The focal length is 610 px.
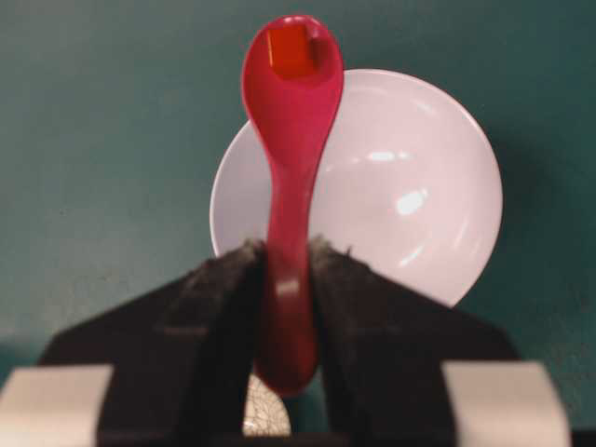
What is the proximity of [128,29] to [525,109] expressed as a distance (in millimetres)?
302

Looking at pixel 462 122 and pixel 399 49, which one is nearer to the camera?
pixel 462 122

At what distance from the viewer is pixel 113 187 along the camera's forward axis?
0.431 metres

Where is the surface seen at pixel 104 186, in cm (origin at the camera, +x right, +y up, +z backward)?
(-13.6, 3.2, -43.3)

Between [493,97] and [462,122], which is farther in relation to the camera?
[493,97]

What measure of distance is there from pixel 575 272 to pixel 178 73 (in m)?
0.301

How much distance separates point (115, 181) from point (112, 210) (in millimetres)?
23

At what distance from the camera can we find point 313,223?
0.370 m

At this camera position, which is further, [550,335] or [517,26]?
[517,26]

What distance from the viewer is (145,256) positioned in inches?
16.06

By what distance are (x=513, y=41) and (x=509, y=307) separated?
173 millimetres

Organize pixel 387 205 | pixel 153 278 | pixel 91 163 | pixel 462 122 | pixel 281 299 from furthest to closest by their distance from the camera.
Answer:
pixel 91 163 > pixel 153 278 > pixel 387 205 > pixel 462 122 > pixel 281 299

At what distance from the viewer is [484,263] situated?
0.936 ft

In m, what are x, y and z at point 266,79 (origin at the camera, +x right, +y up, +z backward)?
(-0.008, 0.044, -0.173)

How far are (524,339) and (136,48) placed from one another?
345 millimetres

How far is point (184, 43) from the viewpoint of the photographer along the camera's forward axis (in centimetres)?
45.5

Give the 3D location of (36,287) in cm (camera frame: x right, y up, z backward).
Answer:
(-18.0, -3.9, -42.2)

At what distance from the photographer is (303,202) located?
6.46 inches

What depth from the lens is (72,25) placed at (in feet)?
1.610

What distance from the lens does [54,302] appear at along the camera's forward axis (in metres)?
0.414

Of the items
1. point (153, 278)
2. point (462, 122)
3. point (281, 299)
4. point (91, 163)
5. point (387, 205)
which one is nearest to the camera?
point (281, 299)

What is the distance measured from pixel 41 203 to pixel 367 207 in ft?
0.792

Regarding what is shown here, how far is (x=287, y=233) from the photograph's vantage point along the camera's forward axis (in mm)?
161
